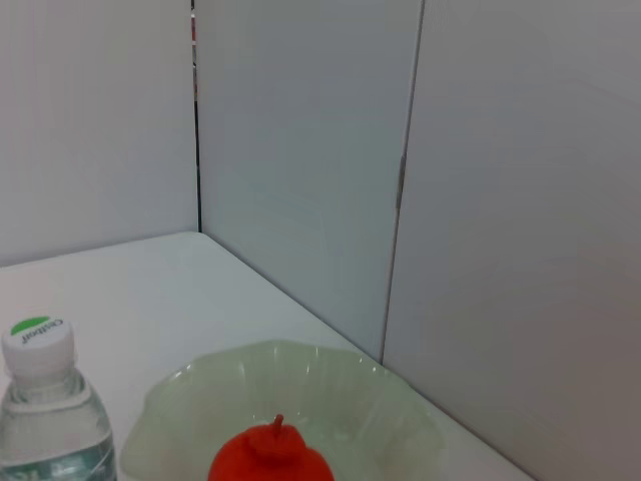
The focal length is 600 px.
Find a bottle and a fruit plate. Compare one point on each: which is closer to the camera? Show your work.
Bottle: pixel (45, 411), depth ~ 30.8 cm
Fruit plate: pixel (331, 392), depth ~ 51.2 cm
Depths: 30.8 < 51.2
Answer: bottle
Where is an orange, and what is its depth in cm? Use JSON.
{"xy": [271, 456], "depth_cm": 38.8}
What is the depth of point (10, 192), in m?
0.728
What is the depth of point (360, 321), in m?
0.618
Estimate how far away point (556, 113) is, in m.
0.398
